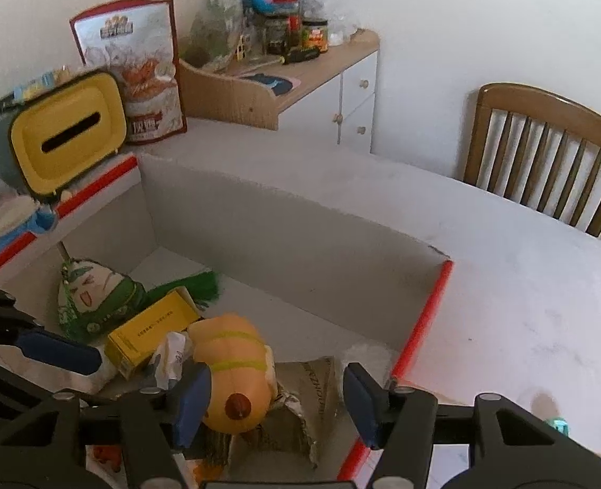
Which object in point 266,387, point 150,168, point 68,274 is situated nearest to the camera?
point 266,387

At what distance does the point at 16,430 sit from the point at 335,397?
22.3cm

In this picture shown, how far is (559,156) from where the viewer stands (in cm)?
85.1

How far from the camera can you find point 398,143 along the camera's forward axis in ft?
3.835

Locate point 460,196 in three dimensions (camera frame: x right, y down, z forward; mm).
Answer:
(199, -62, 465)

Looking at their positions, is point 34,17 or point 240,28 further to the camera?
point 240,28

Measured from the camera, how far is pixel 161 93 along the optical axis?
0.532 meters

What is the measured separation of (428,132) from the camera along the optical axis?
1.102 meters

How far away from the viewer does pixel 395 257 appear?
248 millimetres

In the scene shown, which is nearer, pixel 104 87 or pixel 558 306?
pixel 558 306

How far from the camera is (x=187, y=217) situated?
34.0 centimetres

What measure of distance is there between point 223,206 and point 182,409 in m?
0.238

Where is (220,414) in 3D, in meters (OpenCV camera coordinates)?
(-0.039, 0.084, 0.181)

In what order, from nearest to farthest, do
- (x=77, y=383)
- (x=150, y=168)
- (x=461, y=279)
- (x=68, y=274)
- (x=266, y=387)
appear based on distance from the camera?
(x=266, y=387) < (x=77, y=383) < (x=68, y=274) < (x=150, y=168) < (x=461, y=279)

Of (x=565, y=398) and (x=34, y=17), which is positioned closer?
(x=565, y=398)

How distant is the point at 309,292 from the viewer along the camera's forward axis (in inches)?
12.29

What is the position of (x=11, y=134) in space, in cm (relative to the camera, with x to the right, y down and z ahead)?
(-33.5, -13.9, 36.4)

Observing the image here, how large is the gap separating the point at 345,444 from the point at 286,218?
0.535 ft

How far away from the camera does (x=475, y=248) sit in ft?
1.298

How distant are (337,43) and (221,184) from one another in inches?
31.63

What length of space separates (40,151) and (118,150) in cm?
13.5

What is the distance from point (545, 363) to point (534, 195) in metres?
0.835

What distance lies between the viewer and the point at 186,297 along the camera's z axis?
29.7 cm
